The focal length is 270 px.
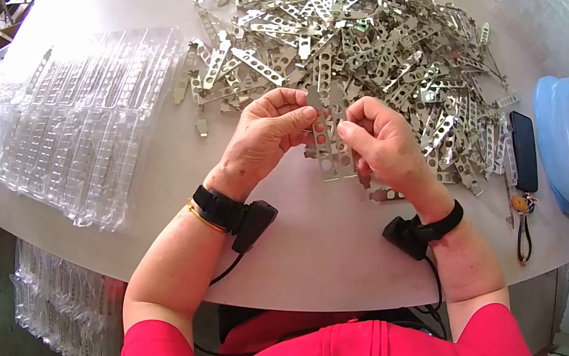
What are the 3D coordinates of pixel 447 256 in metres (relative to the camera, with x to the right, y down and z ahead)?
(0.213, 0.108, 0.297)

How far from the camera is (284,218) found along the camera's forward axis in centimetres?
37.3

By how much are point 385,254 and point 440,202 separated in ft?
0.415

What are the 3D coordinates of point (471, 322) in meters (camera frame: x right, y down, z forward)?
(0.249, 0.200, 0.258)

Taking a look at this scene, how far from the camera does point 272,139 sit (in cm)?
30.7

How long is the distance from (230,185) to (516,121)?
560 millimetres

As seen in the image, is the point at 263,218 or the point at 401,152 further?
the point at 263,218

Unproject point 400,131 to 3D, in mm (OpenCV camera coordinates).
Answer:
(128, -49, 276)

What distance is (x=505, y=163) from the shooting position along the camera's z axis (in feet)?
1.233

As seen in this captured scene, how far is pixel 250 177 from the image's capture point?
1.062ft

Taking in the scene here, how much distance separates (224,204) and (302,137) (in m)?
0.131

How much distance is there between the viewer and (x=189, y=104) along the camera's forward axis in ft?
1.362

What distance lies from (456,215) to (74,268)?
2.582ft

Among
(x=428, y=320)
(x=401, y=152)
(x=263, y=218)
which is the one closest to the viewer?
(x=401, y=152)

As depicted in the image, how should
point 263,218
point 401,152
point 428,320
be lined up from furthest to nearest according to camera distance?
point 428,320 → point 263,218 → point 401,152

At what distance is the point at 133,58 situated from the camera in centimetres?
39.2

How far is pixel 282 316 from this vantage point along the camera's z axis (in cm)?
42.0

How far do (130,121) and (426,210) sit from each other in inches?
17.11

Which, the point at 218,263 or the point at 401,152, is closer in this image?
the point at 401,152

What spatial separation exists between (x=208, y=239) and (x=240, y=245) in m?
0.043

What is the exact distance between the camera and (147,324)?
0.248 metres

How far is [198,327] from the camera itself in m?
0.640
